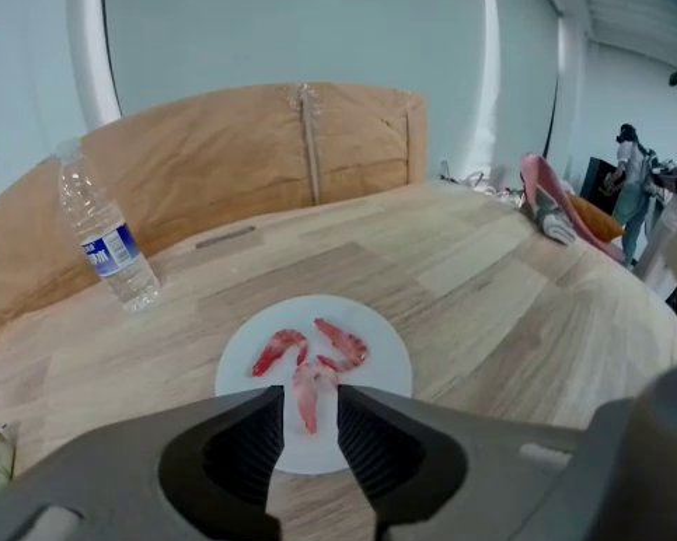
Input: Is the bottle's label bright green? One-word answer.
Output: Blue
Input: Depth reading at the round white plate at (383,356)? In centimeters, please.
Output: 16.1
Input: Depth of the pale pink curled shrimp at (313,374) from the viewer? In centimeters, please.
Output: 14.8
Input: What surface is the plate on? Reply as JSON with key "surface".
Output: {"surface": "wooden tabletop"}
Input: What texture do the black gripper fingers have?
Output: Ridged, with parallel grooves
